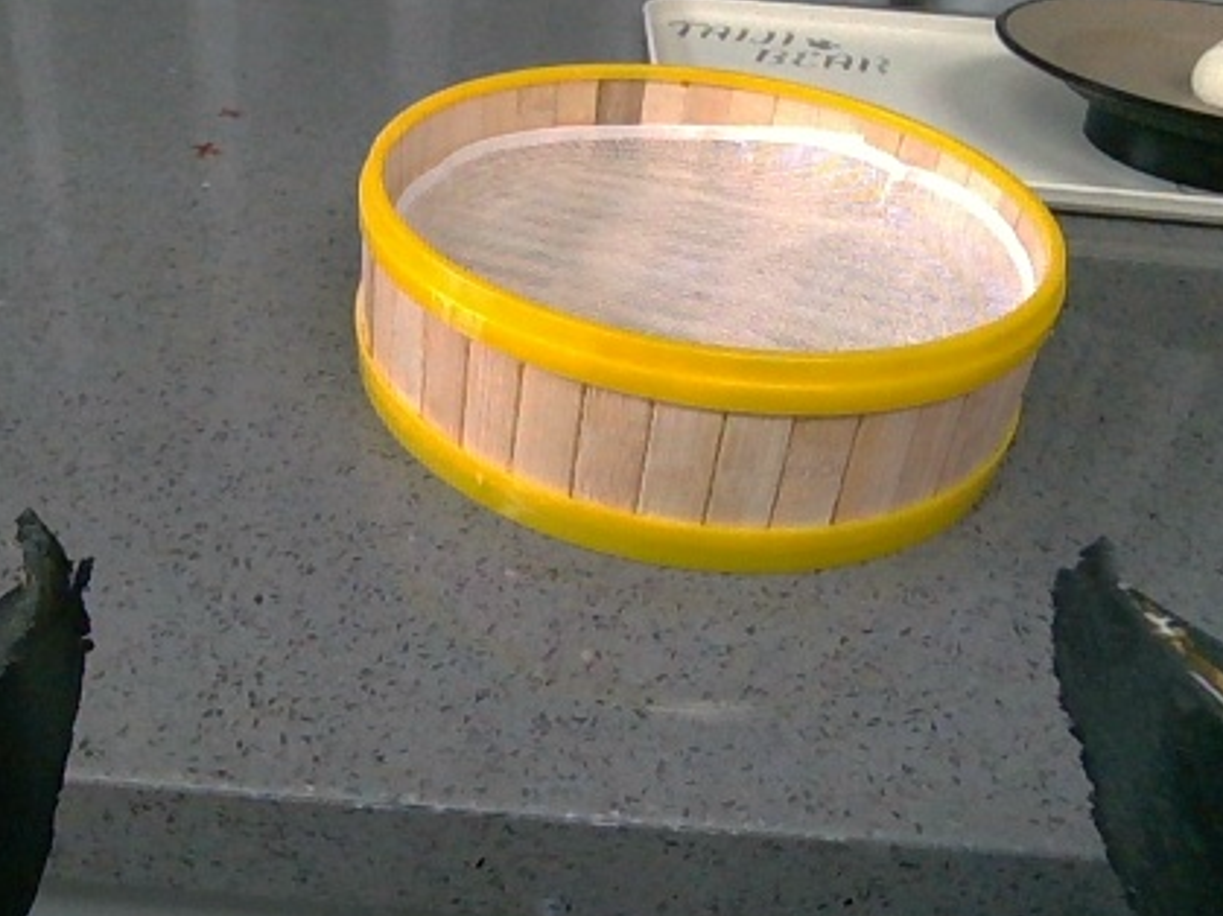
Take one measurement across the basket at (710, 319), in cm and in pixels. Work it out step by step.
Physical size ≈ 18.5 cm
Opposite edges: (364, 281), (1031, 355)
Size in the image = √((1031 − 364)² + (355 − 281)²) = 671 px
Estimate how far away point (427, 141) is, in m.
0.415
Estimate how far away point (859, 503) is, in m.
0.307
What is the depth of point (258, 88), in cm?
61.3
